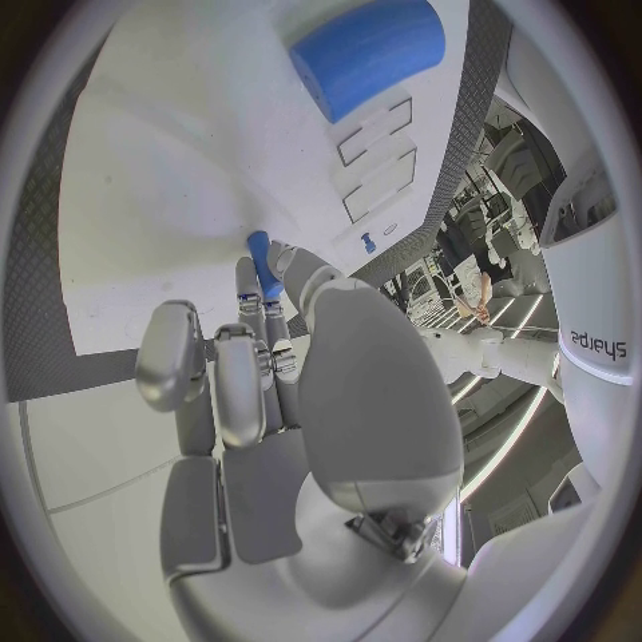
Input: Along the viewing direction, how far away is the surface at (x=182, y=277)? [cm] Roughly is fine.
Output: 13 centimetres.
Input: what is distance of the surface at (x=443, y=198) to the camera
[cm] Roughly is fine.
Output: 24 centimetres.
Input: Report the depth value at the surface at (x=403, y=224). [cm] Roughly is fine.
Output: 25 centimetres.
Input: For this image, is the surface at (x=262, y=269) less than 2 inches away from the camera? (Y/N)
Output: N.
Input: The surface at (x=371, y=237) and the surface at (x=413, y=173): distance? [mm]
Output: 96 millimetres.
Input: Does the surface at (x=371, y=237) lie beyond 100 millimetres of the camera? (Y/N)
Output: Y.
